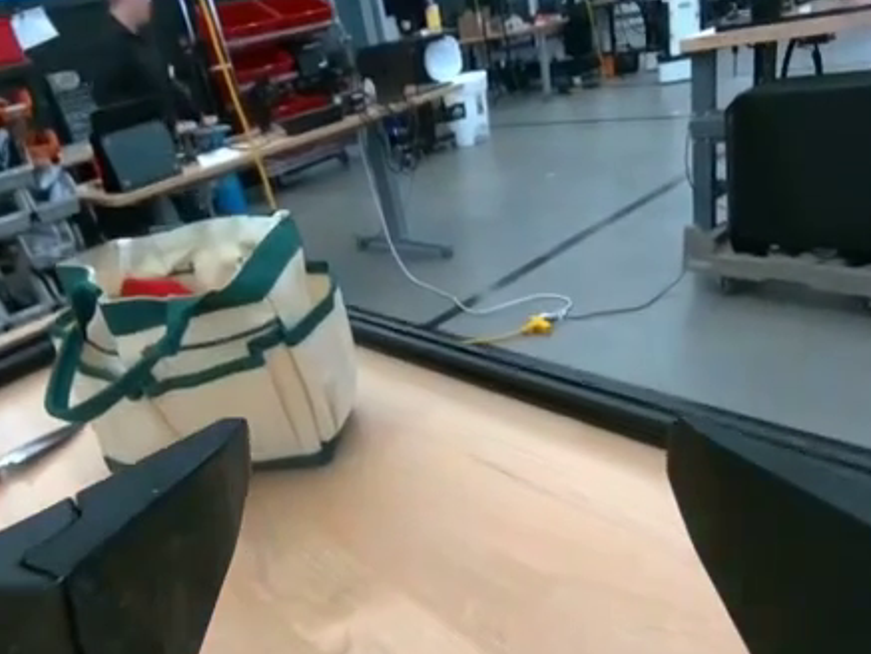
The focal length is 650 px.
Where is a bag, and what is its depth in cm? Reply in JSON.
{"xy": [264, 331], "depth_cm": 35.4}
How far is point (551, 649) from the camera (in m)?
0.268
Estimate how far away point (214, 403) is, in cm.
38.1
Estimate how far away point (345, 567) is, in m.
0.335
